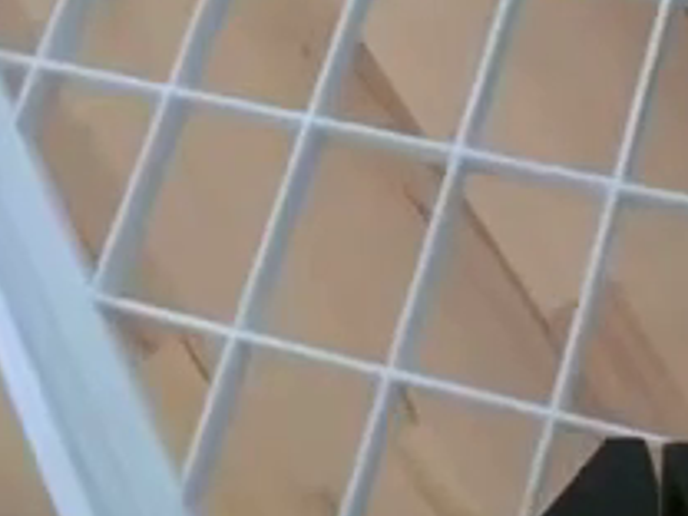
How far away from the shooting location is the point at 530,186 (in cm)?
30.2

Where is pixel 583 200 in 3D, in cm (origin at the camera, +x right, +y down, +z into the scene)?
(6.7, -1.6, 29.6)

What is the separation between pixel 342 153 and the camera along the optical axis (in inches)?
12.71

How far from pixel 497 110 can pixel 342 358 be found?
0.083 meters

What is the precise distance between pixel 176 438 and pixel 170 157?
0.276 ft

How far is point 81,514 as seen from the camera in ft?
0.507

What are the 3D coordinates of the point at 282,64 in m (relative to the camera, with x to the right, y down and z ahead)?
(-0.016, -0.058, 0.338)

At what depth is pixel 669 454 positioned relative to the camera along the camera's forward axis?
3.96 inches

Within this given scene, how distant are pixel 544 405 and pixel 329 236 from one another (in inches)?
3.12

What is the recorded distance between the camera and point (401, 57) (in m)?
0.326

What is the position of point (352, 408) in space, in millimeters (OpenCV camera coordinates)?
(3, 41, 300)

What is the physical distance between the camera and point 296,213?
1.054 ft

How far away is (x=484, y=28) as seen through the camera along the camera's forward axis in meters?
0.320

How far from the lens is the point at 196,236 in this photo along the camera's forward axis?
0.330 meters

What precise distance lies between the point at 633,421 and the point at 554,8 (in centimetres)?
12.3

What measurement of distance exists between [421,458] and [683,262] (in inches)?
3.45

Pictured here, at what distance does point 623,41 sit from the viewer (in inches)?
12.03
